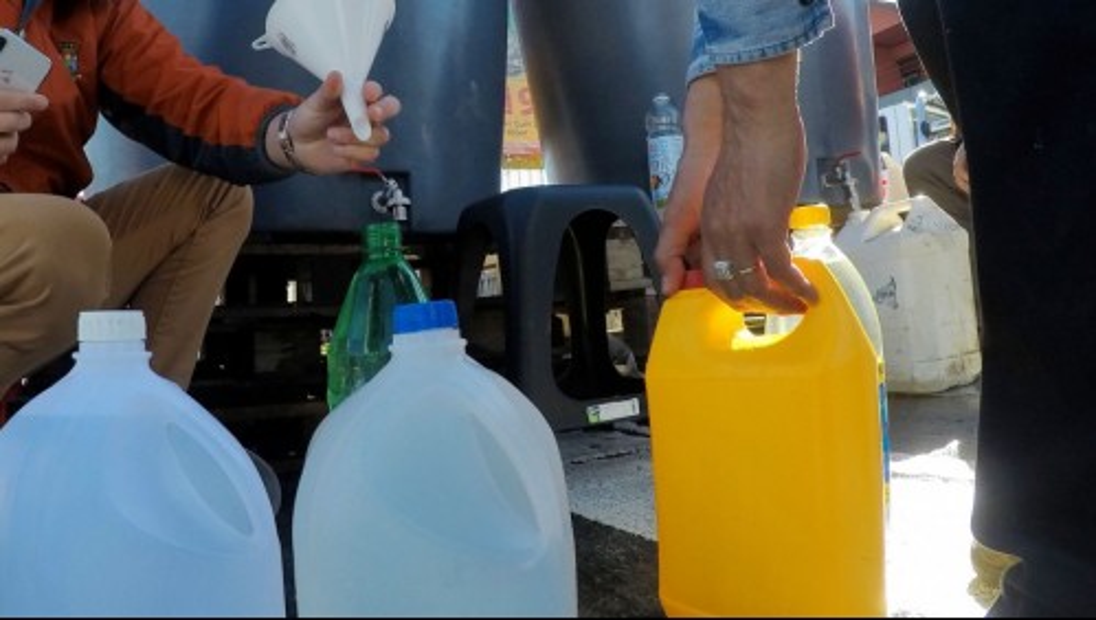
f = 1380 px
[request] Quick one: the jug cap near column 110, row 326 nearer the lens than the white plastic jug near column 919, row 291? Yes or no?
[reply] yes
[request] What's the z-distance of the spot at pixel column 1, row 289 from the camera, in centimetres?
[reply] It's 134.0 centimetres away.
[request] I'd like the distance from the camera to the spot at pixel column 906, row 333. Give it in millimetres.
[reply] Its depth is about 2341 millimetres.
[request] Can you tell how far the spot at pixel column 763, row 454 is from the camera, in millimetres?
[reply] 1041 millimetres.
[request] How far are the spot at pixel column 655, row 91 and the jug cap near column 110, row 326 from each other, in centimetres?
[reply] Somewhere around 110.8 centimetres.
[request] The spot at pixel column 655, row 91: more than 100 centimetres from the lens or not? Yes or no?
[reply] yes
